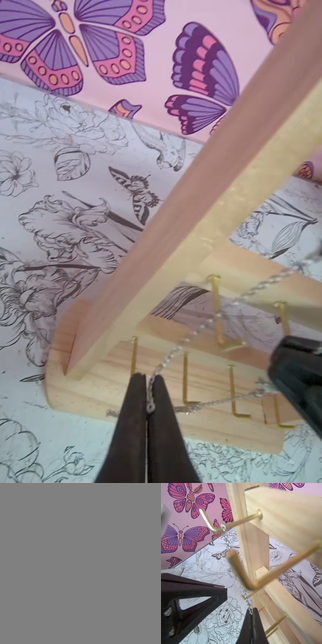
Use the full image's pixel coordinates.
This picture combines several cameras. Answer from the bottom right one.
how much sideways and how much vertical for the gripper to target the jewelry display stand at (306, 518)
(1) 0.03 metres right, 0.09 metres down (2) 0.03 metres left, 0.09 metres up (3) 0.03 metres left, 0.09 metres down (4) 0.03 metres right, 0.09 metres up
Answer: 4
